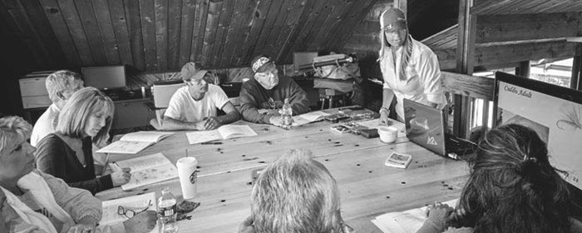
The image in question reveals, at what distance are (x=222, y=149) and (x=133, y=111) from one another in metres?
3.28

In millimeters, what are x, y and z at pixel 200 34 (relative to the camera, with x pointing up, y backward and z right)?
(991, -5094, -1091)

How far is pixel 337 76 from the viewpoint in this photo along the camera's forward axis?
504 cm

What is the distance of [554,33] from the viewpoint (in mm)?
5598

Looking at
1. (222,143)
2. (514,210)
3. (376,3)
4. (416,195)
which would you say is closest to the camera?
(514,210)

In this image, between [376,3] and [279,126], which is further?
[376,3]

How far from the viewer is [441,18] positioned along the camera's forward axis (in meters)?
5.74

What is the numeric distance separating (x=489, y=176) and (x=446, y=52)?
466 centimetres

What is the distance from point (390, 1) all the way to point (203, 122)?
3.14m

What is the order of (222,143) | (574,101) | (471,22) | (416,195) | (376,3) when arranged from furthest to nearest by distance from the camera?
(376,3)
(471,22)
(222,143)
(416,195)
(574,101)

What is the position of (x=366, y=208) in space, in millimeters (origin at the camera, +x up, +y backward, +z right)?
(-353, -1616, 289)

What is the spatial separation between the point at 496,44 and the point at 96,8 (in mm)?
4908

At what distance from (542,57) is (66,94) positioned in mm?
6119

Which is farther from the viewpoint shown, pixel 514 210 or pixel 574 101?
pixel 574 101

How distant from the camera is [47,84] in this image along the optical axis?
2.92m

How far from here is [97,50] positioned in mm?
4965

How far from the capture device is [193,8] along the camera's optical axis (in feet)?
15.1

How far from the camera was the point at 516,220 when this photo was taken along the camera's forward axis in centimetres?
109

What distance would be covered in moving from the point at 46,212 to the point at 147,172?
57 centimetres

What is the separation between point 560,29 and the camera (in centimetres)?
561

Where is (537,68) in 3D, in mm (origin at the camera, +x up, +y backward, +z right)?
(939, -8273, 4844)

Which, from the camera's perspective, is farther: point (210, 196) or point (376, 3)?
point (376, 3)

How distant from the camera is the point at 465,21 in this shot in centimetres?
364
